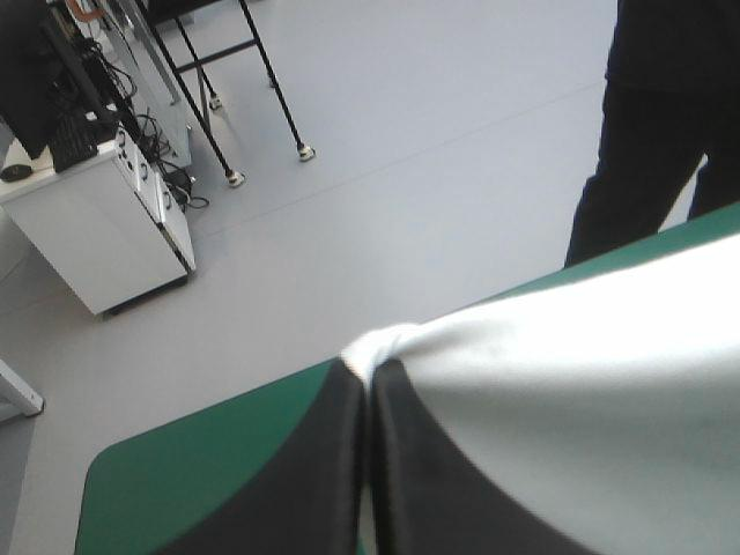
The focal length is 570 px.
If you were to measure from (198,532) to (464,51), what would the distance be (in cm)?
319.3

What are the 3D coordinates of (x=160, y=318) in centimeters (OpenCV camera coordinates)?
(-76.8, 26.1, 215.1)

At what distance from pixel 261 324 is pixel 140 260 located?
0.537 m

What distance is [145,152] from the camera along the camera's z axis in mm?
2381

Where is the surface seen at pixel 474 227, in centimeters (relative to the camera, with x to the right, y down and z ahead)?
(38.6, -7.7, 201.9)

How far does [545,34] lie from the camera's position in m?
2.906

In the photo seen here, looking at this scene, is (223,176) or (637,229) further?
(223,176)

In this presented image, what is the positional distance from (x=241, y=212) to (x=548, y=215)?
1.300 meters

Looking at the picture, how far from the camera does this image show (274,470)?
0.252 ft

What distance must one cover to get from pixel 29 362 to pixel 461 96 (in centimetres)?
212.6

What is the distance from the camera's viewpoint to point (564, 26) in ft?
9.545

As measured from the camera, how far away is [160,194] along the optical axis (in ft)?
7.348

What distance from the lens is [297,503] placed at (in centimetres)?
6.8

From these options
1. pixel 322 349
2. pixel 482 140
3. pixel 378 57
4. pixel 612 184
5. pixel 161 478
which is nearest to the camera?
pixel 161 478

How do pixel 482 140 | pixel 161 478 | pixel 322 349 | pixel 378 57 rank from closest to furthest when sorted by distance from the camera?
pixel 161 478
pixel 322 349
pixel 482 140
pixel 378 57

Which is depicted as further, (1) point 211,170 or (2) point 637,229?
(1) point 211,170

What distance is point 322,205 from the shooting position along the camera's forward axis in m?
2.381

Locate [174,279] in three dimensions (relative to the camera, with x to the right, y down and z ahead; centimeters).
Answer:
(-73.8, 11.7, 221.2)

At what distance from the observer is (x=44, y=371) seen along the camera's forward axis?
6.924ft

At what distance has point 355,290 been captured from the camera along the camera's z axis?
1962 millimetres

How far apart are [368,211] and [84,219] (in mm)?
1009

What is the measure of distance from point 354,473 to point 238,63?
401.5 centimetres

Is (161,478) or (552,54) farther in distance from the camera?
(552,54)
